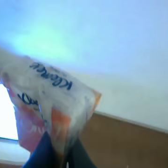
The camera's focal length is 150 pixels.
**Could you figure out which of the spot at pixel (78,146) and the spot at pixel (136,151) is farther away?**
the spot at pixel (136,151)

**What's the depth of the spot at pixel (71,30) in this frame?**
7.5in

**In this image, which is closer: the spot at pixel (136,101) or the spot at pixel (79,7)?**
the spot at pixel (79,7)

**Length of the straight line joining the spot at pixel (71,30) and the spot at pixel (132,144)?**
11.0in

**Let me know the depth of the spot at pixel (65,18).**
7.0in

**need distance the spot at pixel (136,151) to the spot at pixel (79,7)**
12.2in

